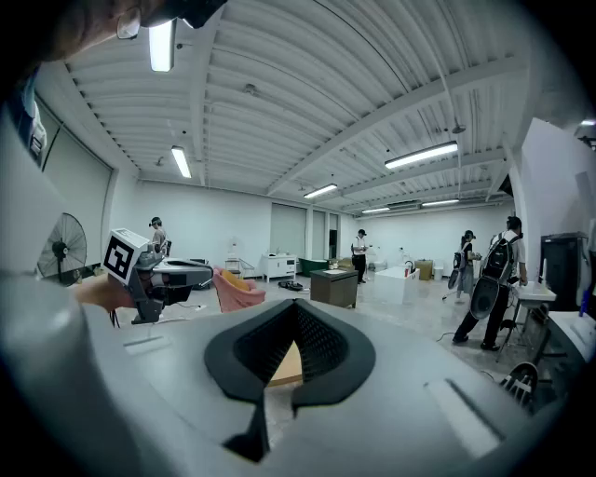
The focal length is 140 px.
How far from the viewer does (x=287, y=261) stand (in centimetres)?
446.6

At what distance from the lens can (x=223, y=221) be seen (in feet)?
12.803

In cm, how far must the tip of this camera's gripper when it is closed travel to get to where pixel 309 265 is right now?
480.7

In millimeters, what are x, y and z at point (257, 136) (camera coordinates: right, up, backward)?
(-638, 1586, -1953)

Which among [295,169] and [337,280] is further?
[295,169]

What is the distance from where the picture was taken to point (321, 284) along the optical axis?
7.313 feet

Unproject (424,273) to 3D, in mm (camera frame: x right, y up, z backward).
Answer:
(4574, -1380, -3977)

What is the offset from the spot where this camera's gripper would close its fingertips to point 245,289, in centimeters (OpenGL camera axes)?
(-80.4, -79.4, -194.9)

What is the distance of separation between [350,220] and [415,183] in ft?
10.136

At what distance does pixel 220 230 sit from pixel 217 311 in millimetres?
2408

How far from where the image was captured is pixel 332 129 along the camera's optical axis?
1.757m

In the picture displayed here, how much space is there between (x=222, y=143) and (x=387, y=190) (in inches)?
181.36

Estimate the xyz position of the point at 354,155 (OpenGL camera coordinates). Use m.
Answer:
(1.083, 1.521, -2.363)

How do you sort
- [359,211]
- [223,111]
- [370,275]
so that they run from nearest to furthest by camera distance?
[223,111]
[370,275]
[359,211]

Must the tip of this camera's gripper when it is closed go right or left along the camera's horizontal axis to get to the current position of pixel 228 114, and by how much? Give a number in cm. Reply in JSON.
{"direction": "left", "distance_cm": 90.9}

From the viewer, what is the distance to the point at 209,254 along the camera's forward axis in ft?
12.027

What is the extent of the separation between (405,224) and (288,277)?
4.959m

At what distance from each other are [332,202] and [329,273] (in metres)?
3.801

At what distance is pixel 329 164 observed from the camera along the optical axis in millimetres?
2787

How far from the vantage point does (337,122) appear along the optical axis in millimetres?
1614

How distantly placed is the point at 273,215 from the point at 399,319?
176.22 inches

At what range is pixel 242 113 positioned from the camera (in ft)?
4.750

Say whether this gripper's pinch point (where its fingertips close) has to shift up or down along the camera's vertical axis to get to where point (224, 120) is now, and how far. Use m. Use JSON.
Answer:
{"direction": "up", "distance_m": 1.670}

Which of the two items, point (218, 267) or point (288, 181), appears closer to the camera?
point (218, 267)

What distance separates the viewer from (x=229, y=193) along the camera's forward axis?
13.076ft

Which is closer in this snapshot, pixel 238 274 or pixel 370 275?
pixel 238 274

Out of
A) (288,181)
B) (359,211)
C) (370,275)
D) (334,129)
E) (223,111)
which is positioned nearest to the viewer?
(223,111)
